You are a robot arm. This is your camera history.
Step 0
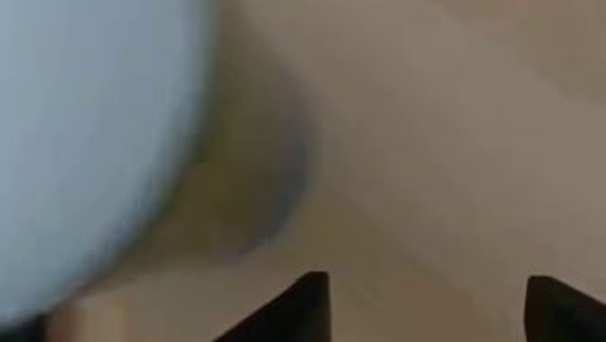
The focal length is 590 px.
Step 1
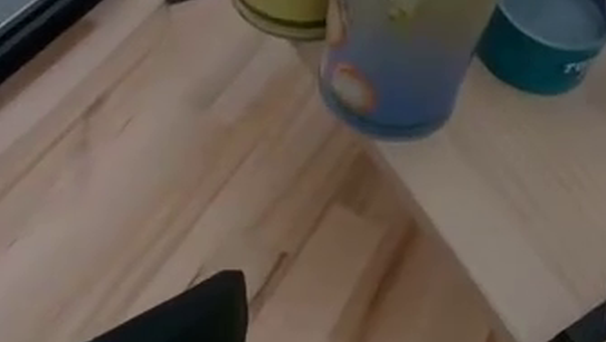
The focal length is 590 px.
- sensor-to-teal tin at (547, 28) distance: 28.3 cm.
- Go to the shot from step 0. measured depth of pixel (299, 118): 16.1 cm.
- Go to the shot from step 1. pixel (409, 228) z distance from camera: 40.9 cm.
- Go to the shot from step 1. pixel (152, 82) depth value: 46.5 cm.
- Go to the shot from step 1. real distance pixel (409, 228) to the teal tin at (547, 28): 17.5 cm.
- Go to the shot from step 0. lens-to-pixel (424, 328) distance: 15.2 cm.
